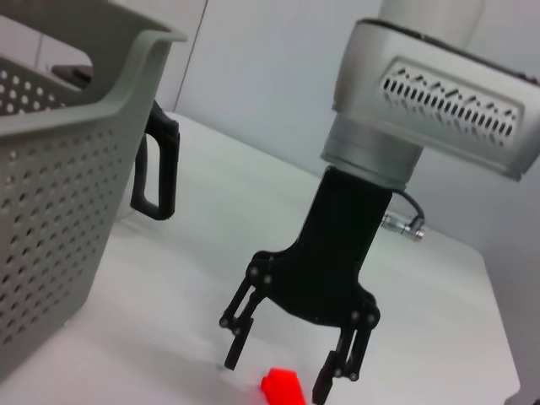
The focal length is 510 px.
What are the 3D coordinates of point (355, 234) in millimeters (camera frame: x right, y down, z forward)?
(53, 17, 301)

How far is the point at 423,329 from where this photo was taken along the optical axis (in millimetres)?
511

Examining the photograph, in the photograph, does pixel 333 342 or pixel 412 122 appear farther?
pixel 333 342

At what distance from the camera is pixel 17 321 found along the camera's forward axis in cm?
25.7

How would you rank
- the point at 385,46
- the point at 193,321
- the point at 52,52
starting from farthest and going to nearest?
the point at 52,52 → the point at 193,321 → the point at 385,46

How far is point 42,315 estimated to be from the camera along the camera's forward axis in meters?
0.285

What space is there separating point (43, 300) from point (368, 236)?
18.3 centimetres

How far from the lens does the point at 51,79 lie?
352 millimetres

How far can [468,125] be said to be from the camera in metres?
0.255

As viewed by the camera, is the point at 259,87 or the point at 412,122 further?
the point at 259,87

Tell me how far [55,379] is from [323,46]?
2.224 feet

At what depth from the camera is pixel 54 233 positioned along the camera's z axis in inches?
10.13

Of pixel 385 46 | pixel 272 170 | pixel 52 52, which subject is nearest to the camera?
pixel 385 46

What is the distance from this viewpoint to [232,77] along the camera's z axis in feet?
2.916

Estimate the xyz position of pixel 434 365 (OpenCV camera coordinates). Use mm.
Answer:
(149, 141, 455)

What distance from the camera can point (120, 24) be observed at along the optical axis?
32.7 cm

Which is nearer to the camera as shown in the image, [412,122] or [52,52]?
[412,122]

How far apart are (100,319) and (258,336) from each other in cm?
11.9

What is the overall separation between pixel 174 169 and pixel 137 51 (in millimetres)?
213

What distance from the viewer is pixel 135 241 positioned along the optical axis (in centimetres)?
46.2

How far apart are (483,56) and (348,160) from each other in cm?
58.2

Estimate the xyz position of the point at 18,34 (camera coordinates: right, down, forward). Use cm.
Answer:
(-24.7, -17.3, 52.2)

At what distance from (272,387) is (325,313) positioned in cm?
7.1
